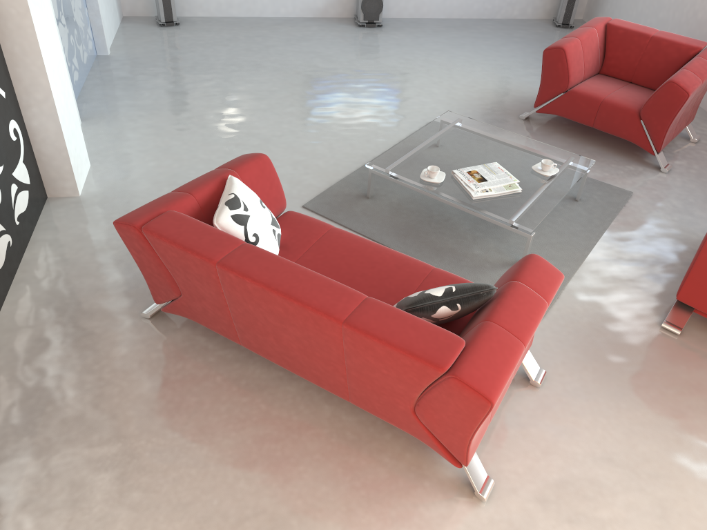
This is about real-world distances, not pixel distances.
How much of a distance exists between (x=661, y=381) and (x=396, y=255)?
1.46m

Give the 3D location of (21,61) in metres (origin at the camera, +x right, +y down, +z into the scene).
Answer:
(-1.87, -1.15, 3.45)

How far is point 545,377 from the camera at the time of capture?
3.03m

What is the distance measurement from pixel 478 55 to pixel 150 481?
548 cm

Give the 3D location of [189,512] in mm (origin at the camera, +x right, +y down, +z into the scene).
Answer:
(-640, 966, 2390)

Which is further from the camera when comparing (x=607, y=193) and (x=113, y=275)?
(x=607, y=193)

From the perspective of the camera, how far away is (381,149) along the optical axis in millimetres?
4755

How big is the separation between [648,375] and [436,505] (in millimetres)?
1362

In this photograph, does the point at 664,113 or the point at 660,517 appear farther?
the point at 664,113

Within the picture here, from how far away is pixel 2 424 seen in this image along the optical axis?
265 centimetres

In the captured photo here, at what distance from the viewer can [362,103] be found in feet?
17.7

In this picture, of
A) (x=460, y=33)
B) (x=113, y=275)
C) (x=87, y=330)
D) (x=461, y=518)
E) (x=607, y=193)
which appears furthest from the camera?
(x=460, y=33)

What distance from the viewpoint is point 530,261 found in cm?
263

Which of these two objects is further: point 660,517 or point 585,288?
point 585,288

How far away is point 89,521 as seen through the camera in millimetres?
2340

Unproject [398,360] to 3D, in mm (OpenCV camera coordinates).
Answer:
(157, 338, 2163)

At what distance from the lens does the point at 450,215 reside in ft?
13.4

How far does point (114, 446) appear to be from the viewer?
2.60 metres

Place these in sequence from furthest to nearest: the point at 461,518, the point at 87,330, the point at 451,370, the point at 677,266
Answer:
the point at 677,266
the point at 87,330
the point at 461,518
the point at 451,370

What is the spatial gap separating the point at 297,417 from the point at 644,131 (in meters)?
3.55

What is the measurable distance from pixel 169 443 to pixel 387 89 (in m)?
4.01

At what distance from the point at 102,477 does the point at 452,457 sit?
1.42m

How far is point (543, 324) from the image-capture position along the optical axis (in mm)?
3322
